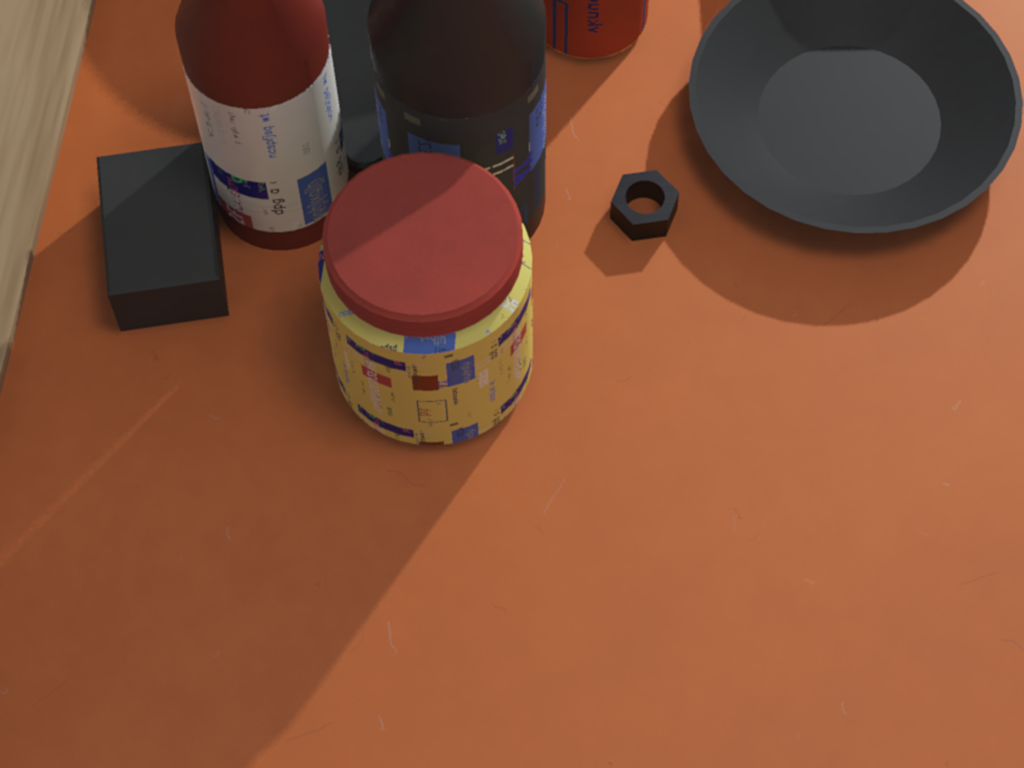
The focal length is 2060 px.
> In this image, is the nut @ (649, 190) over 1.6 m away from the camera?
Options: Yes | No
No
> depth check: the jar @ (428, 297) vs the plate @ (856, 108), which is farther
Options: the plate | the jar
the plate
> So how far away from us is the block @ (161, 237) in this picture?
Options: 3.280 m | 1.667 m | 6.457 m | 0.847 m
0.847 m
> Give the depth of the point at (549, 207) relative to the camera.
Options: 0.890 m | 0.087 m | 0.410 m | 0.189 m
0.890 m
